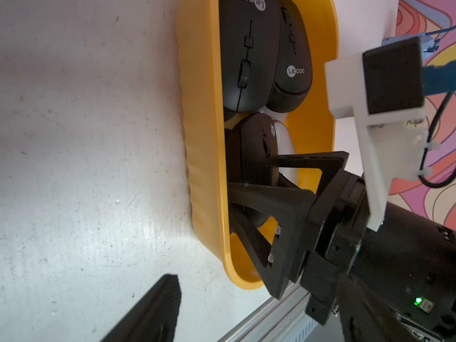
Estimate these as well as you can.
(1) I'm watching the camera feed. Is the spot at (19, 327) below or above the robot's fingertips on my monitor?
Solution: Below
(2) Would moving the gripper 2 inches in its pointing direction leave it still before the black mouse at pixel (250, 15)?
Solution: Yes
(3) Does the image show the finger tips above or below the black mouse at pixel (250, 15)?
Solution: Below
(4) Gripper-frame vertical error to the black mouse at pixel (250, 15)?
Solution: Up: 3.8 inches
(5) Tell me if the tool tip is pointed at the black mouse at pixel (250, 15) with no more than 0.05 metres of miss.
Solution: No
